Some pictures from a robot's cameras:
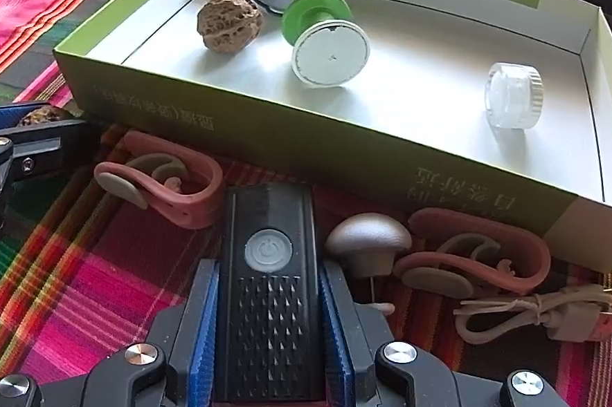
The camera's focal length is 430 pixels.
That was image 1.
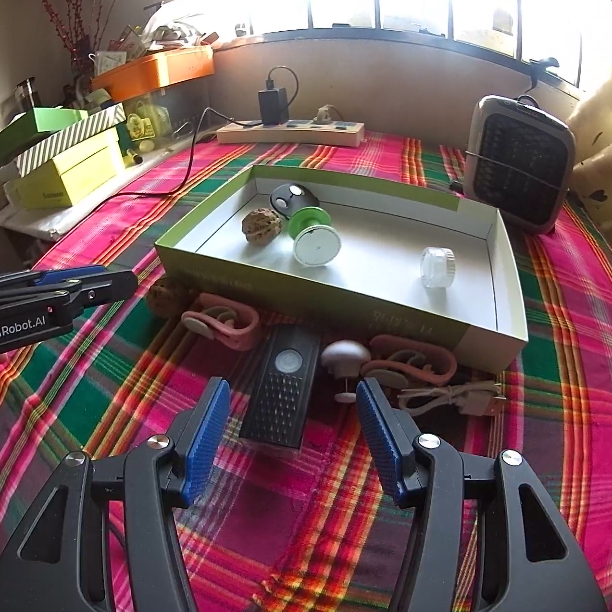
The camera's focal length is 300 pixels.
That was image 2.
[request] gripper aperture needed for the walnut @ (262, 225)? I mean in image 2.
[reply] Approx. 30mm
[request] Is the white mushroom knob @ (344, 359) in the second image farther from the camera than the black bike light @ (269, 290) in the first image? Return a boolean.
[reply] True
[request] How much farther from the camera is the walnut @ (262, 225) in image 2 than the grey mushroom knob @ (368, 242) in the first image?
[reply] 102mm
